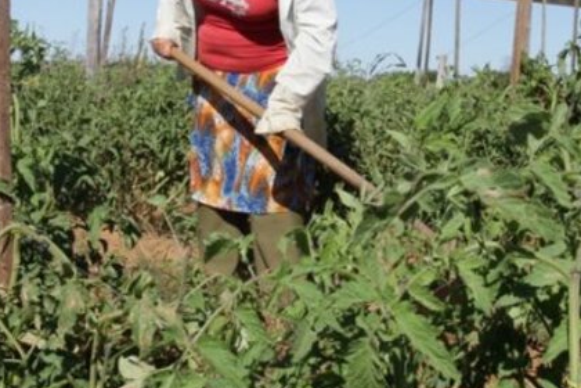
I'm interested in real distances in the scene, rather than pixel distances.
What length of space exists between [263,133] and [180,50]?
44cm

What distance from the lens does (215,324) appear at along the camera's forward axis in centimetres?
157

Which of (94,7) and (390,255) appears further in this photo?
(94,7)

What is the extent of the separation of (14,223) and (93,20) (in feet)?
33.1

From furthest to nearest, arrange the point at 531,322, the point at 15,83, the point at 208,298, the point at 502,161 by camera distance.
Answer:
the point at 502,161 → the point at 15,83 → the point at 208,298 → the point at 531,322

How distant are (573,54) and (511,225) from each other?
12.3ft

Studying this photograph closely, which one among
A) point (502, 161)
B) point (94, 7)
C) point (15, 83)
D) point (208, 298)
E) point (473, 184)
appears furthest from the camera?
point (94, 7)

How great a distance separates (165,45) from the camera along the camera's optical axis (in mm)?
3725

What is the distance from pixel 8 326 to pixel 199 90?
2.18 m

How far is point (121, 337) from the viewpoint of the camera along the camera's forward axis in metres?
1.78

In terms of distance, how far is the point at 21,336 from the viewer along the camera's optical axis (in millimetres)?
1757

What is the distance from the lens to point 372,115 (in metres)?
6.52

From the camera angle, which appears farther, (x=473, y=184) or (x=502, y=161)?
(x=502, y=161)

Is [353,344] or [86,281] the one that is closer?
[353,344]

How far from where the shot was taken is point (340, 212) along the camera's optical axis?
15.3 ft

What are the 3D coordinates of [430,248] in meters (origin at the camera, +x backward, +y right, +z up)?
(-1.59, 0.20, -0.08)

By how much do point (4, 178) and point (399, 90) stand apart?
5.25m

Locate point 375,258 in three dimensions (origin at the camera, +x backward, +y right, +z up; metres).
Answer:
(-1.43, 0.11, -0.08)

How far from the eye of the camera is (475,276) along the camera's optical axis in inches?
53.5

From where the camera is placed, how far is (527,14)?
20.8 ft

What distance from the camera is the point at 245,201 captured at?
377cm

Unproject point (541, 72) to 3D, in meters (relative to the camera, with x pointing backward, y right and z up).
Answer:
(-5.41, 1.26, 0.60)

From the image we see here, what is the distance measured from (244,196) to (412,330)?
2.52m
